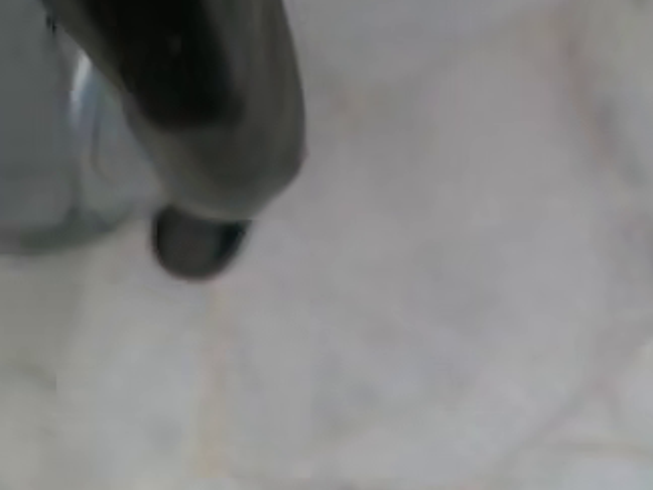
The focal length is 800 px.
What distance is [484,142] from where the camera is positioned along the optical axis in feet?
1.962

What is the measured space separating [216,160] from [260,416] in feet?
1.743

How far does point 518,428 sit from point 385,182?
206 mm

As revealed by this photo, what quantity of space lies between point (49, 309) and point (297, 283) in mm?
181

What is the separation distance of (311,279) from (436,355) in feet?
0.354

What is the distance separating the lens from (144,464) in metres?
0.602

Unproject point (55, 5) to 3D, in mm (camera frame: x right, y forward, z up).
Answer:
(-21, 66, 19)

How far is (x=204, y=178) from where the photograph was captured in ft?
0.280

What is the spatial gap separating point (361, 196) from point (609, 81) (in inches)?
8.44

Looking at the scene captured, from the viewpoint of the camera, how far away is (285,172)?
0.312 feet

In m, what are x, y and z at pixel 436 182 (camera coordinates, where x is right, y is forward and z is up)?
(0.084, 0.598, 0.047)

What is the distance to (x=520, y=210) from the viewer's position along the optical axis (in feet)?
1.935

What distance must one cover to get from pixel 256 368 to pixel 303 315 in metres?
0.050

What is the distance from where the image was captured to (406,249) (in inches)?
23.43

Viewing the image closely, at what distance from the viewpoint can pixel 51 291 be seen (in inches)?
24.32

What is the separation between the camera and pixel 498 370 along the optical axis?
57.9 cm

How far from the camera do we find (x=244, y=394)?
598 millimetres

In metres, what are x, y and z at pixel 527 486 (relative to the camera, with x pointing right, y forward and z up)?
(0.145, 0.568, -0.175)
